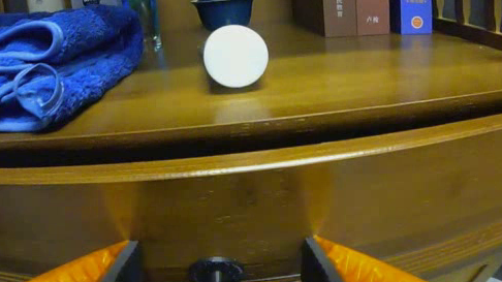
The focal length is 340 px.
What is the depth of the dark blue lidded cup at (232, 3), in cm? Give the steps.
Real span ~ 6.5 cm
Opposite edges: (195, 9), (253, 0)
Span in the image = sqrt((253 - 195)**2 + (9 - 0)**2) = 59 px
Depth = focal length * real span / span in the image = 340 * 6.5 / 59 = 37.5 cm
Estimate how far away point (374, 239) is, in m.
0.132
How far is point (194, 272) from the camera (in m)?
0.131
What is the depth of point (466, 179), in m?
0.122
